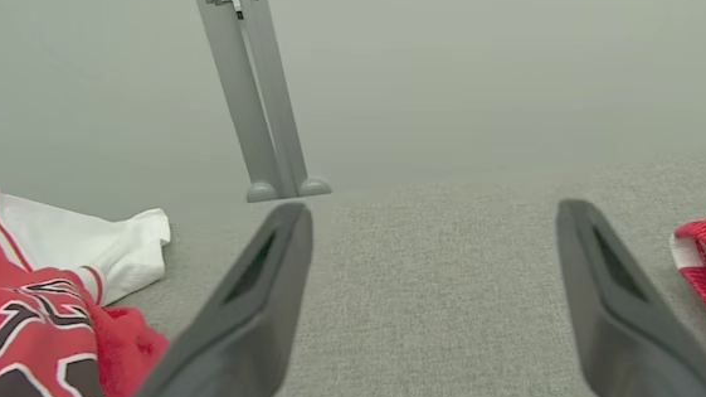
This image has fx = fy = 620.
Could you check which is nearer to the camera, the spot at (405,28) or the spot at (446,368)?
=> the spot at (446,368)
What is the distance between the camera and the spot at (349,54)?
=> About 70.9 centimetres.
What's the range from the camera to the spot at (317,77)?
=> Roughly 72.6 centimetres.
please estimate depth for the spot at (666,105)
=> Maybe 71.5 centimetres.
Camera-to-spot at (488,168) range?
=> 76.8 centimetres from the camera.
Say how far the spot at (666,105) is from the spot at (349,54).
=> Best guess: 38.6 centimetres.
